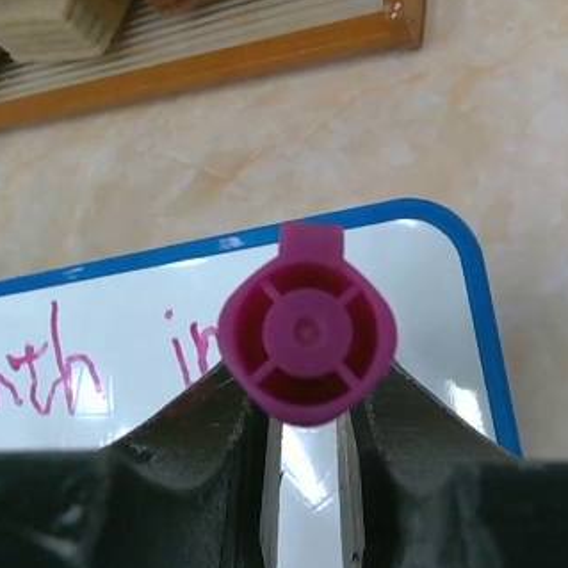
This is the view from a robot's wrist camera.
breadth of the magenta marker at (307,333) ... 16 mm
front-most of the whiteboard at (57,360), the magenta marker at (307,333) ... the magenta marker
